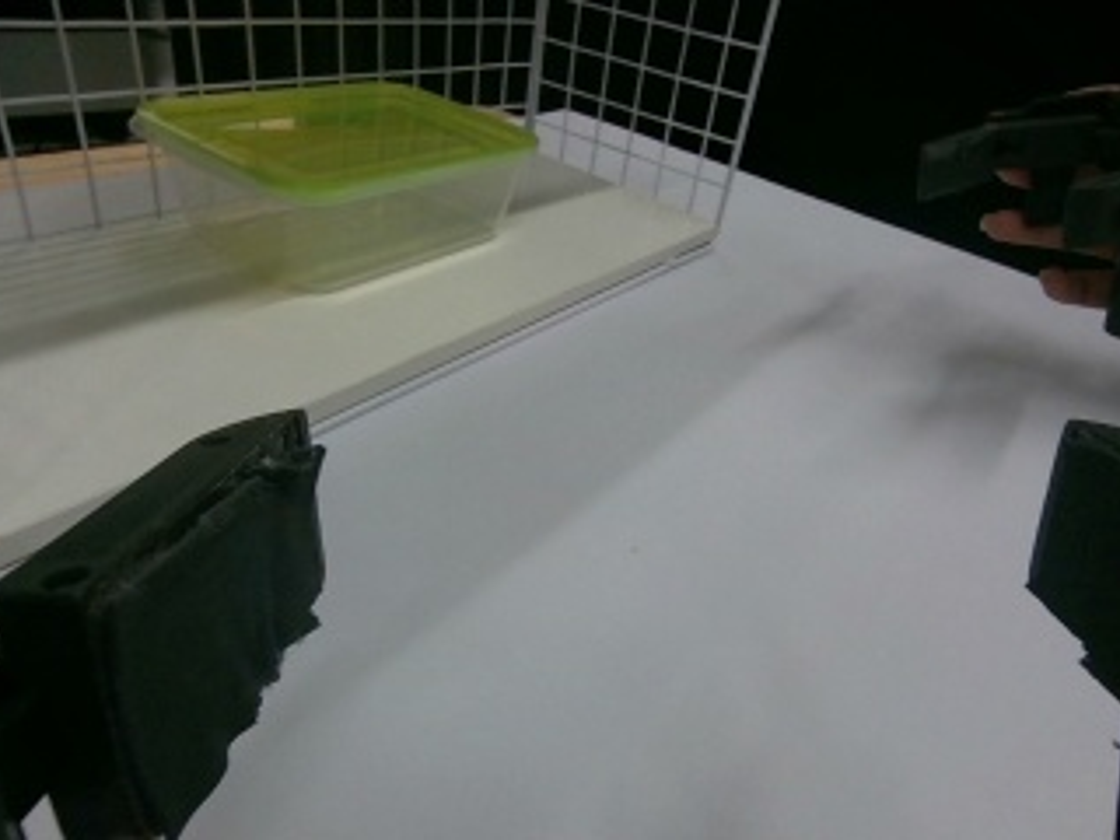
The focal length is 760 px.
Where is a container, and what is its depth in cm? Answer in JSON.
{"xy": [344, 180], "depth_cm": 28.2}
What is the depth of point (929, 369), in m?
0.389
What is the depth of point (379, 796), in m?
0.164
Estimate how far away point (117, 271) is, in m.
0.295
